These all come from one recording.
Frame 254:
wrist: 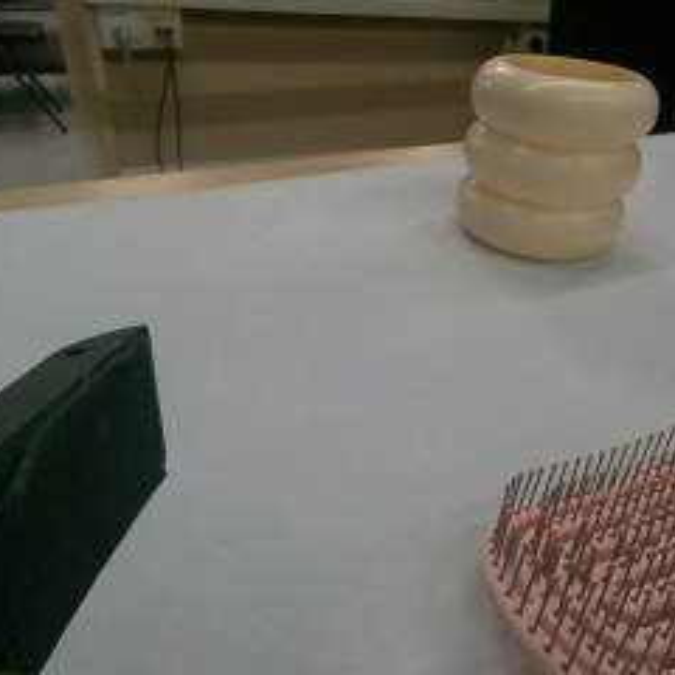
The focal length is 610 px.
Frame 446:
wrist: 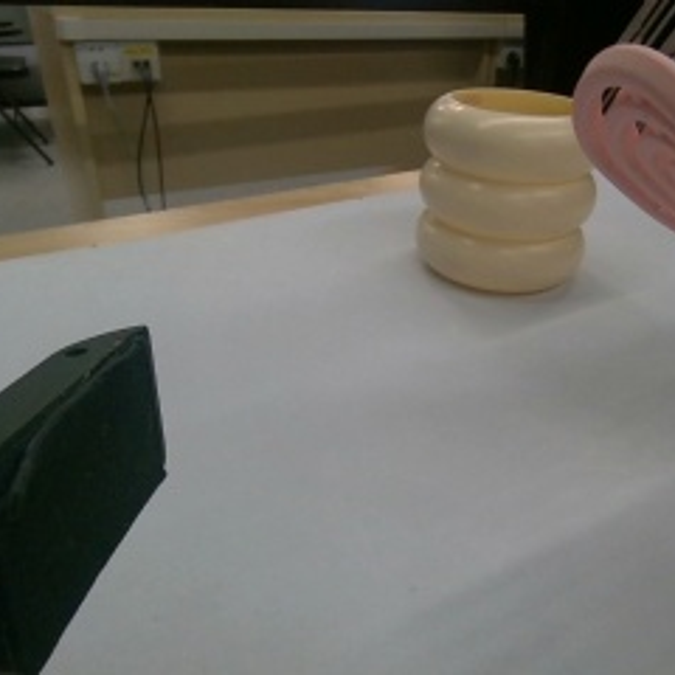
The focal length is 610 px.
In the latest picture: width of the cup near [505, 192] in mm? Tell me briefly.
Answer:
The true width of the cup near [505, 192] is 98 millimetres.
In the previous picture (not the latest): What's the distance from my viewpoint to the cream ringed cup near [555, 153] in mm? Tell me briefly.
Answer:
The distance from the camera to the cream ringed cup near [555, 153] is 322 millimetres.
